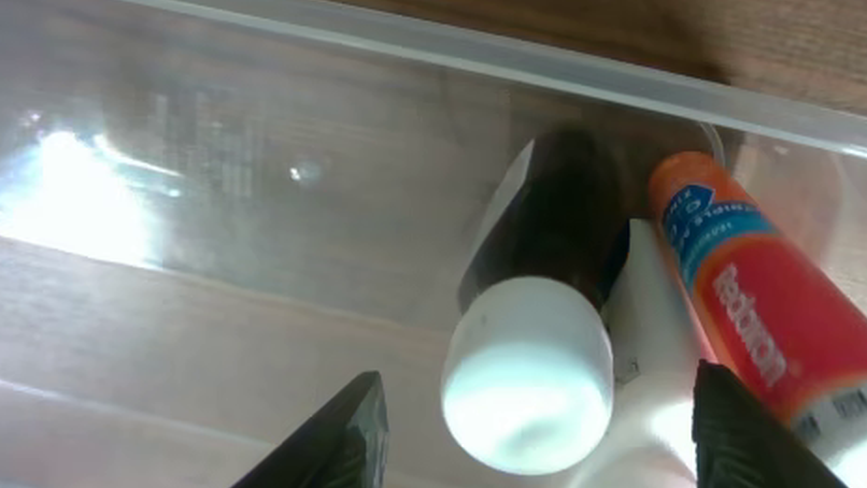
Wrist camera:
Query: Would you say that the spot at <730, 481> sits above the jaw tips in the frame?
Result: No.
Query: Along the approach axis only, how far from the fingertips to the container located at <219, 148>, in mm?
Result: Close to 133 millimetres.
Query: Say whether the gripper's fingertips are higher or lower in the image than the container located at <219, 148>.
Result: The gripper's fingertips are lower in the image.
